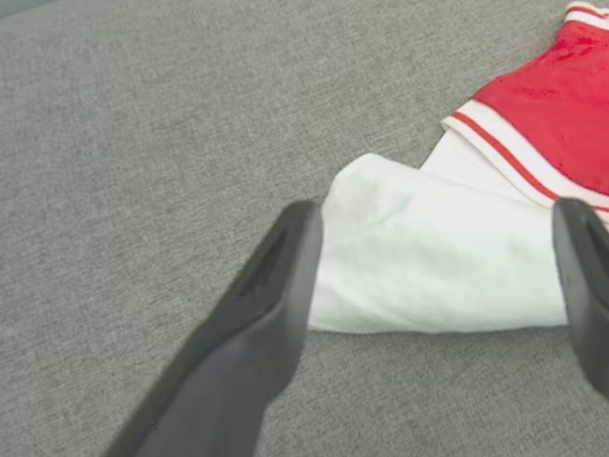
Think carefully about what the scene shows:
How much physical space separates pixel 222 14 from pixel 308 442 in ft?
0.609

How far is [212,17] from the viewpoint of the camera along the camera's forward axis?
27.0 cm

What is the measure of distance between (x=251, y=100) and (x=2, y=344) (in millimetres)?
122

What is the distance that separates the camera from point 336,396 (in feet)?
0.642

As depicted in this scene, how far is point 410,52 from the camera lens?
0.810 feet

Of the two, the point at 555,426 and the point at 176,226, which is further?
the point at 176,226

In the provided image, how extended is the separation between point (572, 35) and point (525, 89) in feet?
0.114

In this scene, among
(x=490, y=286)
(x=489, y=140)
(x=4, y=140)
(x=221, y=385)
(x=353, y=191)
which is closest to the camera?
(x=221, y=385)

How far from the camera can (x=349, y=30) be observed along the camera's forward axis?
0.842 ft

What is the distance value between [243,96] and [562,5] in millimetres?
153

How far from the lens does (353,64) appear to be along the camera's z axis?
248mm

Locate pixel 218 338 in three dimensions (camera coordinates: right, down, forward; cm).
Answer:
(-1.0, 1.4, 7.9)

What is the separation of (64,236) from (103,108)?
5.6cm

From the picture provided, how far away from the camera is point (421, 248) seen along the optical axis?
0.174 metres

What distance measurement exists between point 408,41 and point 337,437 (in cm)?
16.4

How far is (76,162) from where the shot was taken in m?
0.240

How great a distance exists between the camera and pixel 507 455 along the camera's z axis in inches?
7.23

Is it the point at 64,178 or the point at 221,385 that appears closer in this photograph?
the point at 221,385

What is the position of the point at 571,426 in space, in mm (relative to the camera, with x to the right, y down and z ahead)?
(87, 65, 184)

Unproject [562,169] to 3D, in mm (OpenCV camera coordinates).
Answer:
(96, -22, 206)

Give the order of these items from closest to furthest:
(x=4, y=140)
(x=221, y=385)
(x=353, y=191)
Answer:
(x=221, y=385), (x=353, y=191), (x=4, y=140)

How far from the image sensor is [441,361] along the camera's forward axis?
0.642 feet

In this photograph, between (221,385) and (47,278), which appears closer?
(221,385)
